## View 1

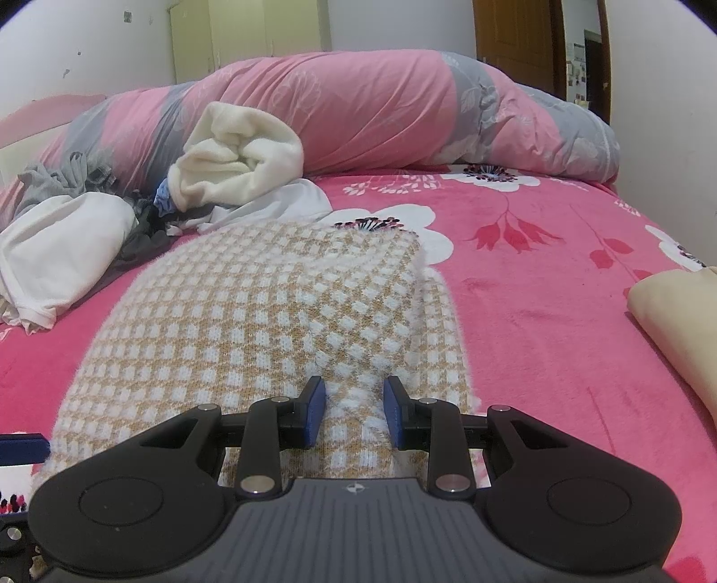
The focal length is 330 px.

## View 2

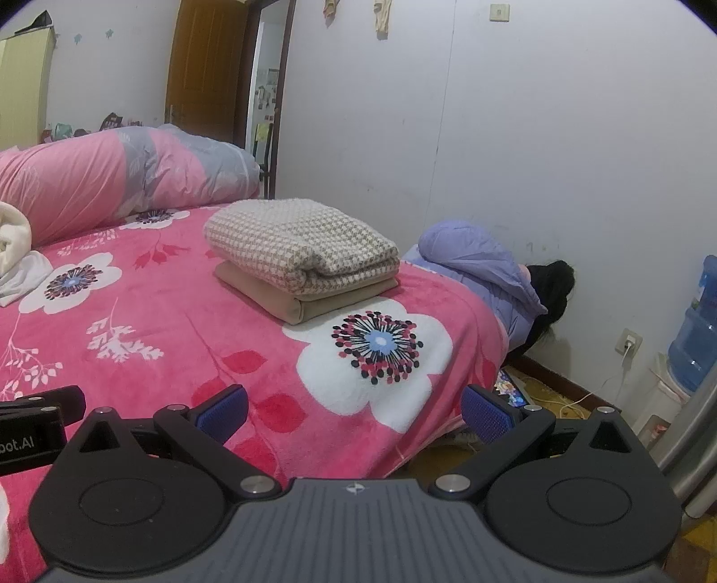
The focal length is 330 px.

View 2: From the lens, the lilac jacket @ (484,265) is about 71.5cm away.
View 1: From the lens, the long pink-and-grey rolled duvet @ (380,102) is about 53.8cm away.
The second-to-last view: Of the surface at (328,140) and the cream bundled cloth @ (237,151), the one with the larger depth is the surface at (328,140).
